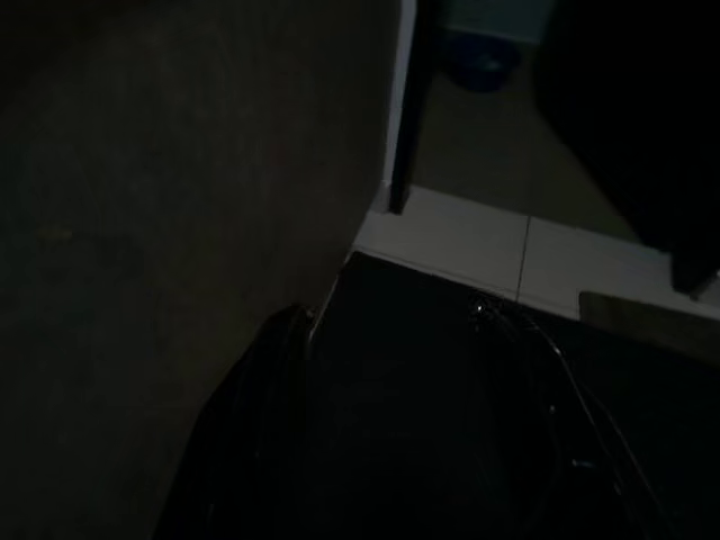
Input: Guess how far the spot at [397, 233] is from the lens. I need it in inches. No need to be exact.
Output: Estimated at 42 in.
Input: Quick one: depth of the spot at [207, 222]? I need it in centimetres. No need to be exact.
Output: Close to 34 cm.
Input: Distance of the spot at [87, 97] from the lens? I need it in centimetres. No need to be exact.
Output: Estimated at 20 cm.
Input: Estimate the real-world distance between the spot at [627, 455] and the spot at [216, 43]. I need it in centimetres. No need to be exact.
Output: ~30 cm
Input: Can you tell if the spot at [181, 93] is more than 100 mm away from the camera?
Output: yes
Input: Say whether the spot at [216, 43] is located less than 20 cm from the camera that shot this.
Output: no
